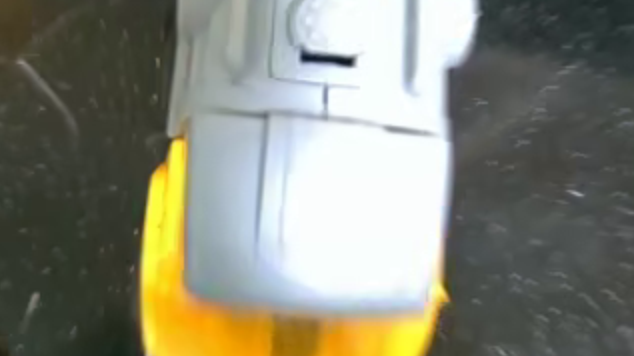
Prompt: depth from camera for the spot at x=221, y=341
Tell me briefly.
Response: 114 mm or so.

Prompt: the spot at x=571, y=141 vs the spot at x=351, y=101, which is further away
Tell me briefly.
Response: That would be the spot at x=571, y=141.

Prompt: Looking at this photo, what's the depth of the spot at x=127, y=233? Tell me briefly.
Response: Its depth is about 162 mm.

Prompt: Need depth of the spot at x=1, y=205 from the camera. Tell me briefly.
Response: Somewhere near 158 mm.

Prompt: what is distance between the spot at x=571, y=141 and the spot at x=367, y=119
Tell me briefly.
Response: Straight line: 107 mm.

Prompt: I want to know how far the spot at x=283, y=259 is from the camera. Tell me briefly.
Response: The depth is 97 mm.

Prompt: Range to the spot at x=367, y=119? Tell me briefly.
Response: About 102 mm from the camera.

